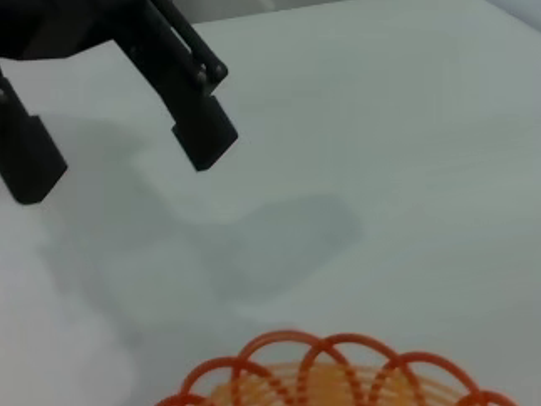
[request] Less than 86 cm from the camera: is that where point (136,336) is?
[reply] Yes
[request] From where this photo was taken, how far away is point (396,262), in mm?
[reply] 511 mm from the camera.
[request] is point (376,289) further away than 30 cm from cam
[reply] Yes
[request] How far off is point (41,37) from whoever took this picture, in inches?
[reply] 12.9 in or so.
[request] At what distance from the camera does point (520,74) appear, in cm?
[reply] Somewhere near 70.5 cm.
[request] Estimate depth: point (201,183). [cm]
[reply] Around 57.9 cm.
